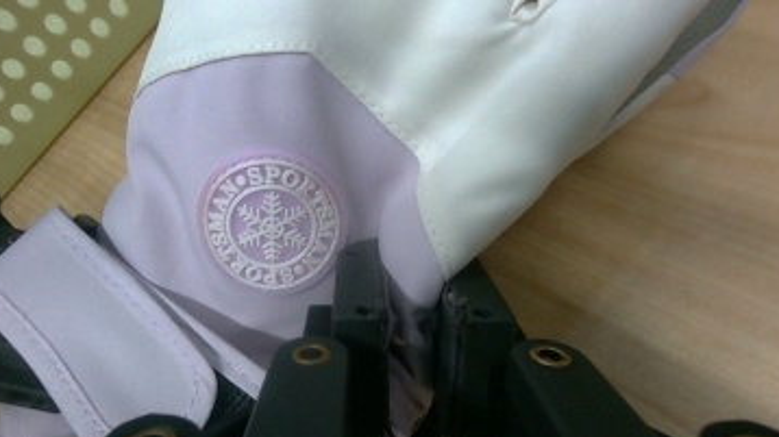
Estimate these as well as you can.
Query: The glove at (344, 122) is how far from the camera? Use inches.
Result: 3.4in
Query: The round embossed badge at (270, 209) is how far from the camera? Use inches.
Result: 3.5in
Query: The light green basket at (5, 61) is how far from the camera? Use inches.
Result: 8.8in
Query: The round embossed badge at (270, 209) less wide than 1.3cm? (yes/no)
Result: No
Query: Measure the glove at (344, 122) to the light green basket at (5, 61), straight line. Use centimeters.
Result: 22.3cm
